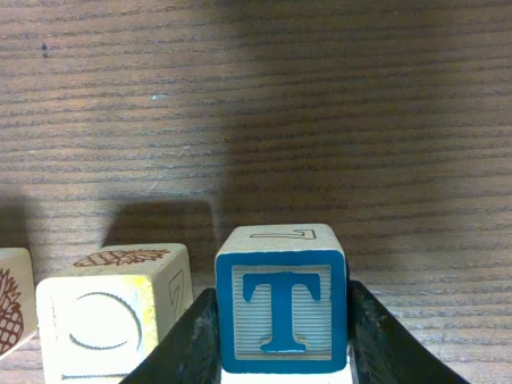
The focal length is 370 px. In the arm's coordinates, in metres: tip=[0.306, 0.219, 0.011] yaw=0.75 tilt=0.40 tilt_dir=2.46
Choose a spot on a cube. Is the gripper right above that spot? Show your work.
Cube: at (279, 260)
Spot straight below the gripper: (273, 320)
Offset right in the picture ≈ 0.002 m
Offset up in the picture ≈ 0.018 m
Picture right, in the arm's axes = (cos(yaw), sin(yaw)) = (cos(0.75), sin(0.75)) = (0.732, 0.682)
Picture up, in the arm's axes = (-sin(yaw), cos(yaw)) = (-0.682, 0.732)
Move = offset right · picture right + offset up · picture up = 0.002 · (0.732, 0.682) + 0.018 · (-0.682, 0.732) = (-0.011, 0.015) m
New position = tip + move = (0.306, 0.219) + (-0.011, 0.015) = (0.295, 0.234) m
Distance to move = √((-0.011)² + 0.015²) = 0.019 m
Lined up (within 0.02 m)? 0.019 < 0.02, so yes
